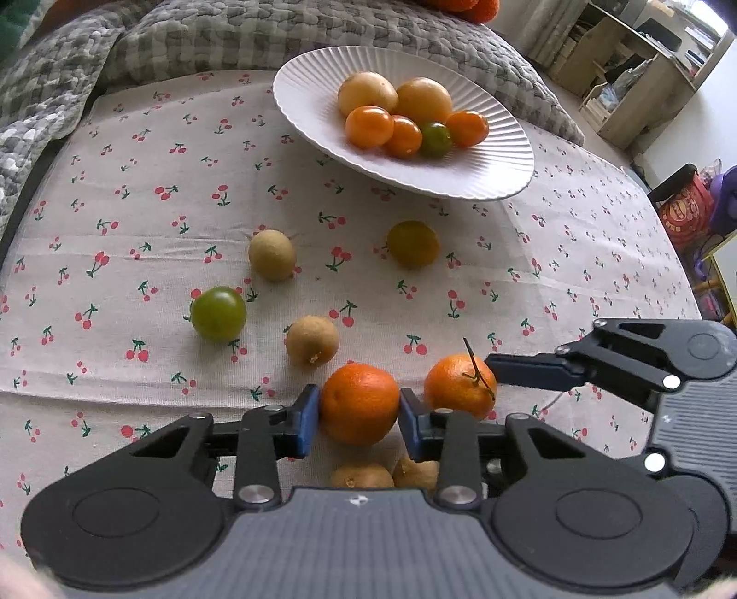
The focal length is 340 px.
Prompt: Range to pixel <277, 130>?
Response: 0.238 m

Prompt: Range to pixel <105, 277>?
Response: 0.163 m

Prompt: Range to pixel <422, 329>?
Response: 0.196 m

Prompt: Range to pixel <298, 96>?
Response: 0.210 m

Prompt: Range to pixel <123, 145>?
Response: 0.201 m

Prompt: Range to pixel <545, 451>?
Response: 0.078 m

